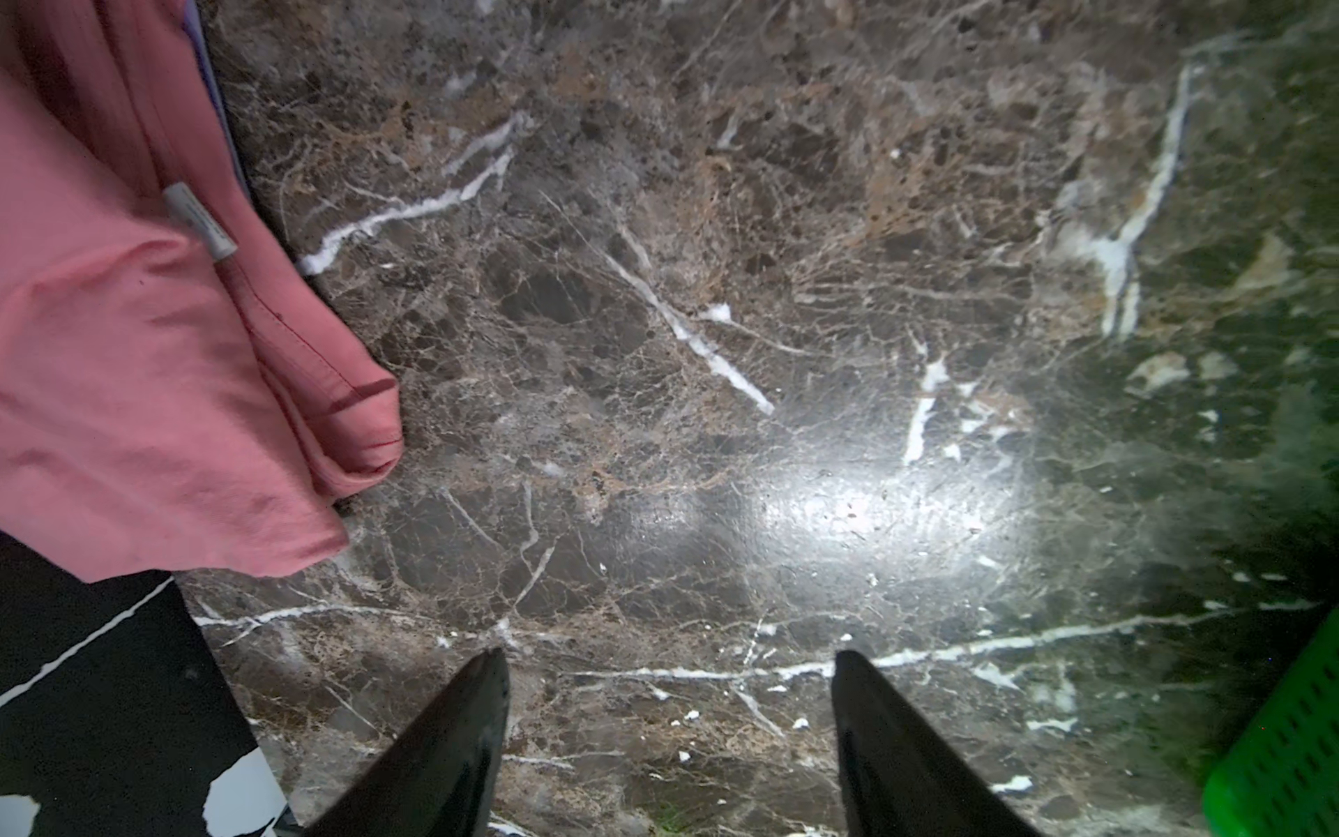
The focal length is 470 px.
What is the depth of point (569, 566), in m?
0.228
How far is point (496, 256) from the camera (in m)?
0.183
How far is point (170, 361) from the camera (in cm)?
16.7
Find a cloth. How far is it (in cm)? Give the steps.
Location: (202, 408)
Edge pixels: (201, 79), (201, 567)
Apparent size = 567 - 79 = 488 px
True size: about 19.0 cm
Distance = focal length * true size / apparent size = 470 * 19.0 / 488 = 18.3 cm
